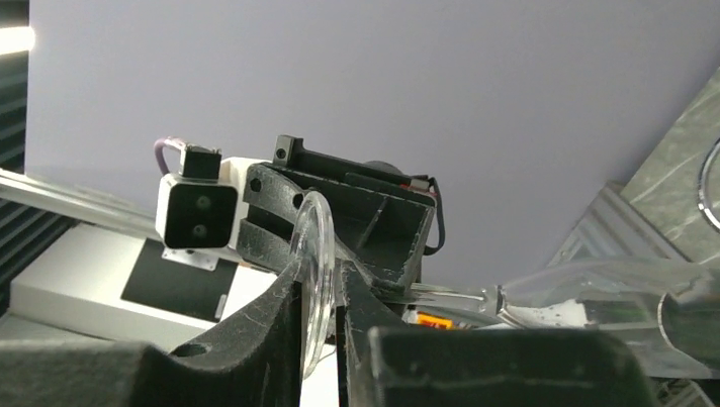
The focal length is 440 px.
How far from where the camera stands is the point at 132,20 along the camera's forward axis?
22.28 inches

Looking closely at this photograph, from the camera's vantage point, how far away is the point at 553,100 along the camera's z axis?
2.064ft

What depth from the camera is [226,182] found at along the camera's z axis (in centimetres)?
26.5

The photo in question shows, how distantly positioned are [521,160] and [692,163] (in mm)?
207

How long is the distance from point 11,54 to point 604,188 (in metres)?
3.172

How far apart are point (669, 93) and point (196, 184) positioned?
65.9 centimetres

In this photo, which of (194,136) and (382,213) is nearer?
(382,213)

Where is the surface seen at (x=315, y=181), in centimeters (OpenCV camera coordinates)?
(-2.4, -1.1, 22.7)

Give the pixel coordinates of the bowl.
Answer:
[612,310]

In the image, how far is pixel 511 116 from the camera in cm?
64.1

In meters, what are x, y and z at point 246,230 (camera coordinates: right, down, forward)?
(-0.063, 0.015, 0.240)

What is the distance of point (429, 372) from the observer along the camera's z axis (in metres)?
0.032

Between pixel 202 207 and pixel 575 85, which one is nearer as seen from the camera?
pixel 202 207

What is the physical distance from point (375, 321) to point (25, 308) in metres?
3.784

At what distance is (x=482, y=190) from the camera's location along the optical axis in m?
0.704

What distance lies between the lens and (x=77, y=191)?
2.206 ft

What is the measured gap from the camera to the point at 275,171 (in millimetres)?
229

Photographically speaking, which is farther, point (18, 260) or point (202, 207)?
point (18, 260)
